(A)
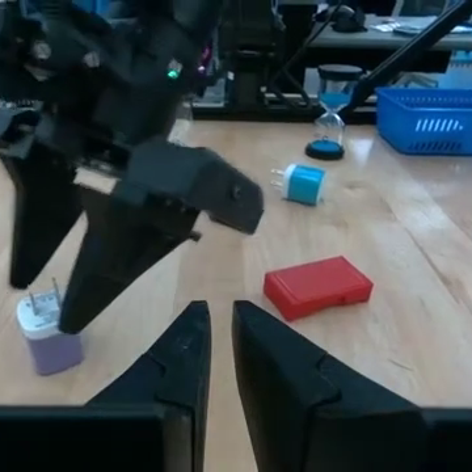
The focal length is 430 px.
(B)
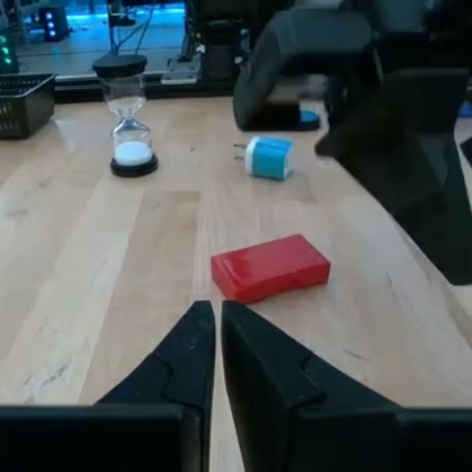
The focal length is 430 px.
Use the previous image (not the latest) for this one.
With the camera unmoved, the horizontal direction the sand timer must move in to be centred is left.
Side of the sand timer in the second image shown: left.
